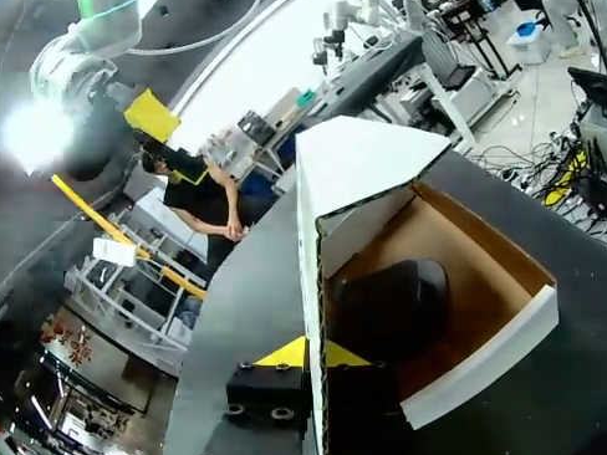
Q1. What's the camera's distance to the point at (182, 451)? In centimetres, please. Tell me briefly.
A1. It's roughly 27.6 cm from the lens.

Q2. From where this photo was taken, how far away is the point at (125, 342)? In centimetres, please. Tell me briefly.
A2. Roughly 247.2 cm.

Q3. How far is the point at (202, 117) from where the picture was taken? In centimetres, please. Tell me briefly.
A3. Roughly 433.5 cm.

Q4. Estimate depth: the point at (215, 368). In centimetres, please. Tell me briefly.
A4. It's about 37.5 cm away.

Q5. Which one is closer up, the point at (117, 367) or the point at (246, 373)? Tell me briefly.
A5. The point at (246, 373) is nearer.

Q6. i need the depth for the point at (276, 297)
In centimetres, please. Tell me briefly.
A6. I'd say 36.0 cm.

